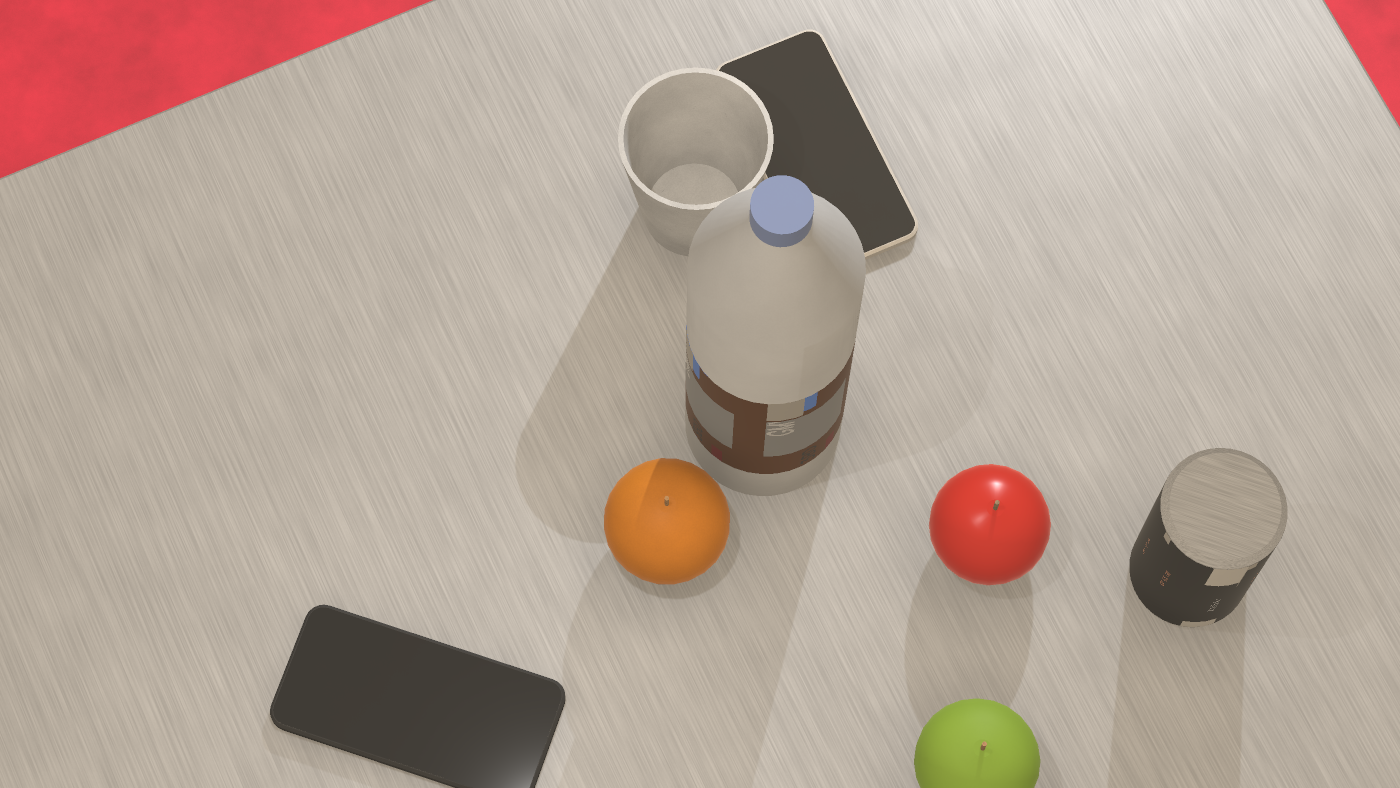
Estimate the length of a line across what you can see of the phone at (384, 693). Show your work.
True size ≈ 15.0 cm
Endpoints: (288, 661), (548, 748)
Size in pixels = sqrt((548 - 288)^2 + (748 - 661)^2) = 274 px
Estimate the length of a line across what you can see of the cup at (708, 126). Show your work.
True size ≈ 9.0 cm
Endpoints: (636, 199), (748, 87)
Size in pixels = sqrt((748 - 636)^2 + (199 - 87)^2) = 158 px
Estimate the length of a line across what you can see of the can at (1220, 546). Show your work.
True size ≈ 6.4 cm
Endpoints: (1154, 503), (1259, 571)
Size in pixels = sqrt((1259 - 1154)^2 + (571 - 503)^2) = 125 px
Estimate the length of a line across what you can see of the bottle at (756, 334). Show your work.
True size ≈ 8.7 cm
Endpoints: (686, 334), (855, 336)
Size in pixels = sqrt((855 - 686)^2 + (336 - 334)^2) = 169 px
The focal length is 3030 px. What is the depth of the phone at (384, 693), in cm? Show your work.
Depth = focal length * true size / size in pixels = 3030 * 15.0 / 274 = 165.9 cm
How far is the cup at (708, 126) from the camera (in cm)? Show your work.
Depth = focal length * true size / size in pixels = 3030 * 9.0 / 158 = 172.6 cm
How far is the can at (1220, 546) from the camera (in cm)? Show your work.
Depth = focal length * true size / size in pixels = 3030 * 6.4 / 125 = 155.1 cm
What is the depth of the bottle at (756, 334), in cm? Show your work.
Depth = focal length * true size / size in pixels = 3030 * 8.7 / 169 = 156.0 cm
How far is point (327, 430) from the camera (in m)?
1.704
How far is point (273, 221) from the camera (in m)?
1.747
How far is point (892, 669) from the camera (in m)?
1.661
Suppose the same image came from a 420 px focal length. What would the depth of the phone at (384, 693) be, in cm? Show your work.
Depth = focal length * true size / size in pixels = 420 * 15.0 / 274 = 23.0 cm
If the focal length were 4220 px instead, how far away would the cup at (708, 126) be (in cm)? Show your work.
Depth = focal length * true size / size in pixels = 4220 * 9.0 / 158 = 240.4 cm
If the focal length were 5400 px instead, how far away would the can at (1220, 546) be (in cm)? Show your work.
Depth = focal length * true size / size in pixels = 5400 * 6.4 / 125 = 276.5 cm
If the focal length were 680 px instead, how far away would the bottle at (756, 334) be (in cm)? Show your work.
Depth = focal length * true size / size in pixels = 680 * 8.7 / 169 = 35.0 cm
